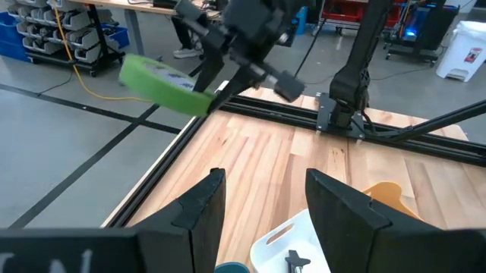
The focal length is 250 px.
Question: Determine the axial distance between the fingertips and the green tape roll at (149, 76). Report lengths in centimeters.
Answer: 16.0 cm

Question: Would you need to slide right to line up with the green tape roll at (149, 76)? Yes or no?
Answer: No

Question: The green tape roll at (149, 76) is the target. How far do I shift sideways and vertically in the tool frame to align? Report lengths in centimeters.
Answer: 10.9 cm left; 2.9 cm up

